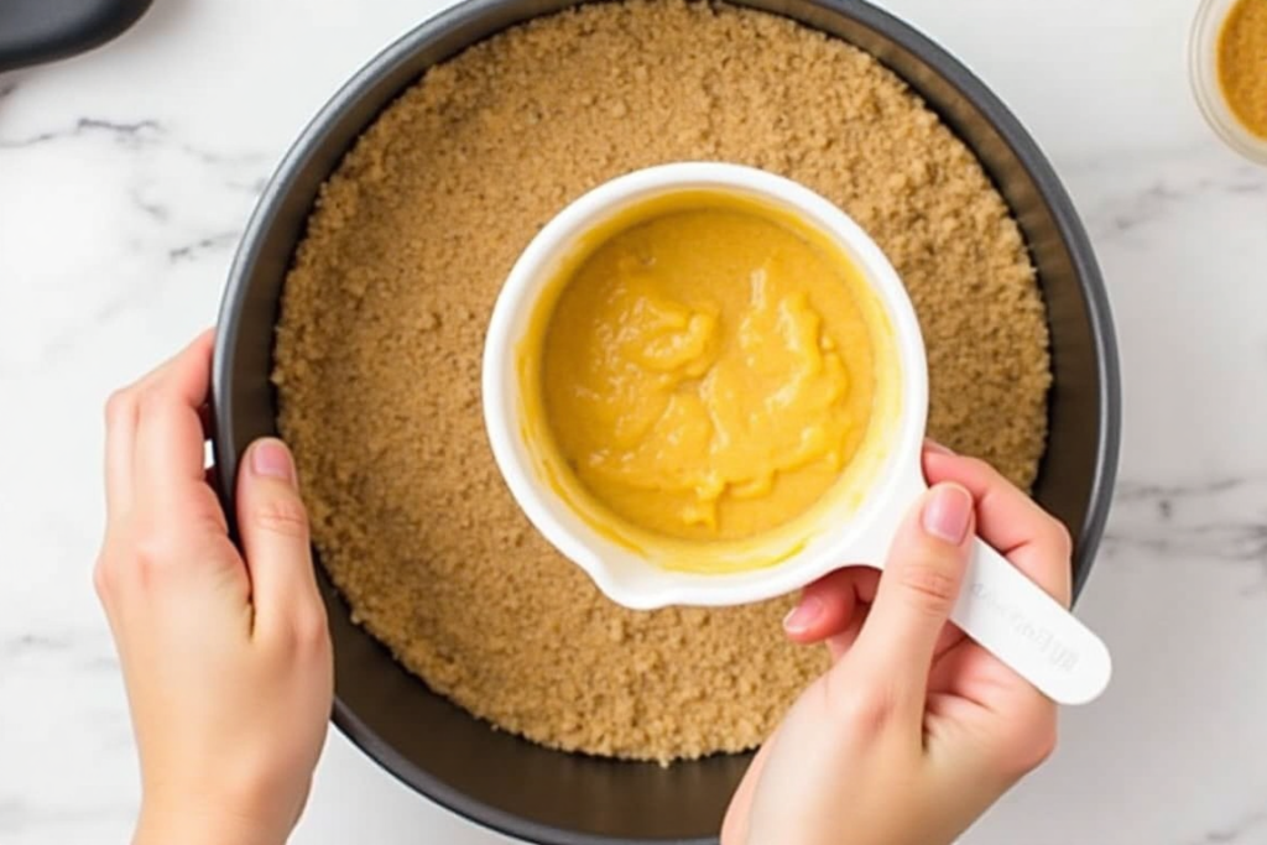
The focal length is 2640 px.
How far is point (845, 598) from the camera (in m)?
0.66
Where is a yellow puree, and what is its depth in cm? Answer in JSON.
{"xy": [708, 373], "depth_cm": 64.5}
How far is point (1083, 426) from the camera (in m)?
0.66
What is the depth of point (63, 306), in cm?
71.4
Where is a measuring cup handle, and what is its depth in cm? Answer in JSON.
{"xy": [1031, 630], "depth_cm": 60.2}
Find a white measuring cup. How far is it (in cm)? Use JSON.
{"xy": [833, 532], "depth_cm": 64.5}
